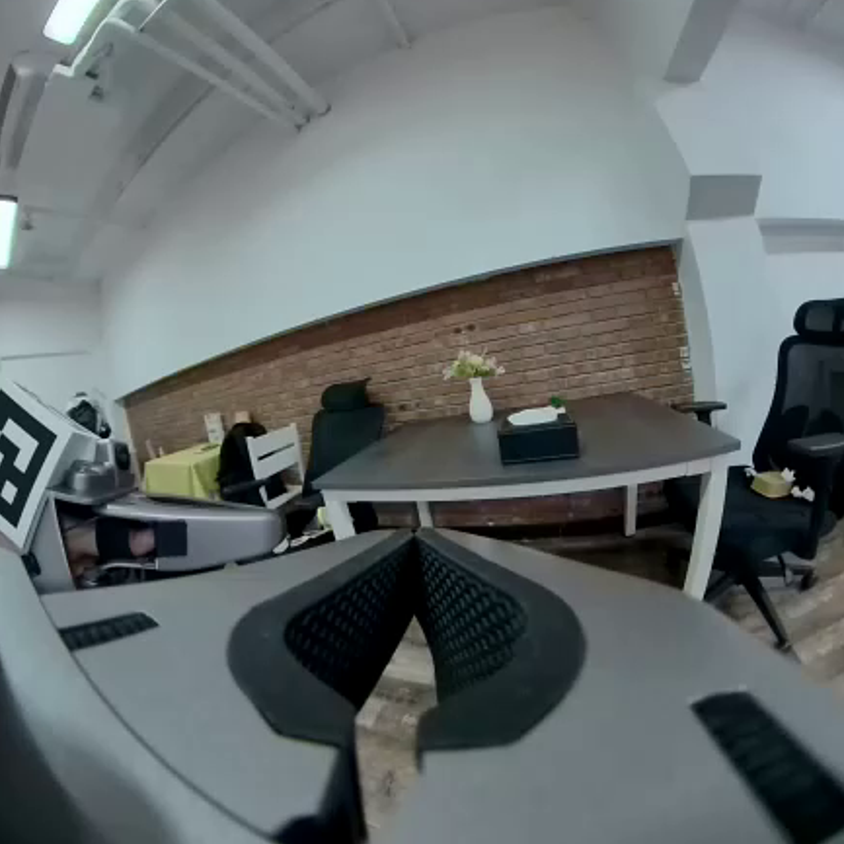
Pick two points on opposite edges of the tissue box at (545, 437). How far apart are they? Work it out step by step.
Real size ≈ 20.2 cm
Opposite edges: (500, 442), (577, 435)
Size in pixels = sqrt((577 - 500)^2 + (442 - 435)^2) = 77 px
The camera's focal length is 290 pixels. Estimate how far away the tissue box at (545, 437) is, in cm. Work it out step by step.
Depth = focal length * real size / size in pixels = 290 * 20.2 / 77 = 76.1 cm
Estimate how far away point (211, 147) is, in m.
1.644
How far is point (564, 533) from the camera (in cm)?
139.8
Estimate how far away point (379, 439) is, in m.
1.319
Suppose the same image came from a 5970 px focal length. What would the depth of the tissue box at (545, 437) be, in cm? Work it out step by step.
Depth = focal length * real size / size in pixels = 5970 * 20.2 / 77 = 1566.2 cm
